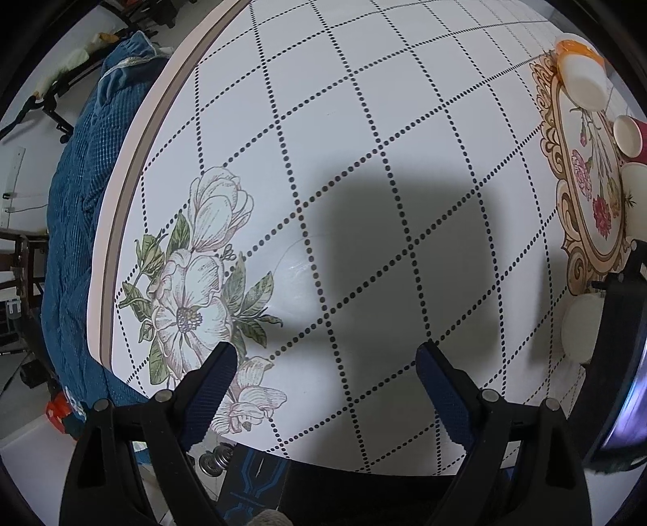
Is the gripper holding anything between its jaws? No, the jaws are open with nothing between them.
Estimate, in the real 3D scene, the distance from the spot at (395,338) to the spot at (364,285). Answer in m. 0.043 m.
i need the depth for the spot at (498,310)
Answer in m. 0.157 m.
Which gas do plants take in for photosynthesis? Carbon dioxide
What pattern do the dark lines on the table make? The dotted lines cross to form a diamond-like lattice.
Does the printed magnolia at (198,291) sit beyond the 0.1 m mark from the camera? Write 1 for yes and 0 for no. 1
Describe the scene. A robot gripper is open over a white table covering printed with flowers and dotted lines. Some cups and an ornate tray sit along the right edge, with a monitor-like screen at the lower right. A blue cloth hangs on the left, beside the table.
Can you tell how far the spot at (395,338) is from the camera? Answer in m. 0.162 m.
